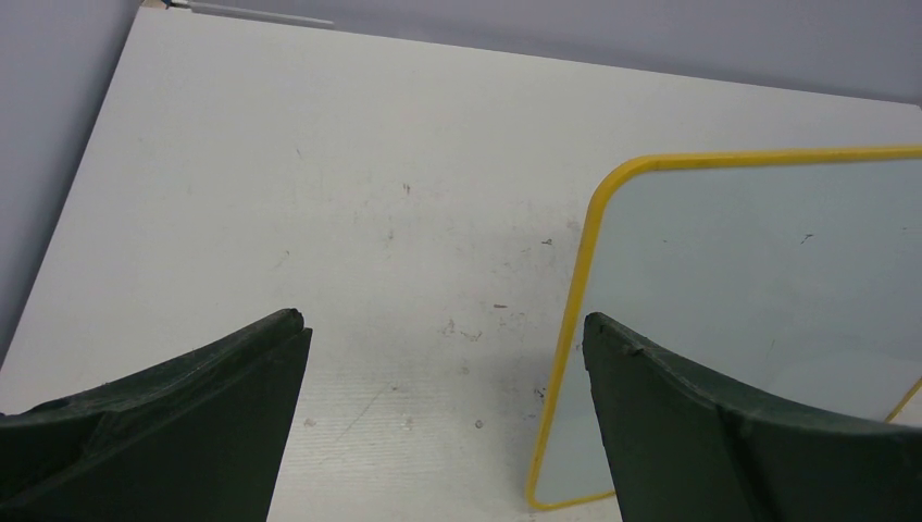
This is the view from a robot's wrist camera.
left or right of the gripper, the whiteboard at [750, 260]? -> Right
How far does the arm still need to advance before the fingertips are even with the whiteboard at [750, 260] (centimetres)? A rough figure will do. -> 9 centimetres
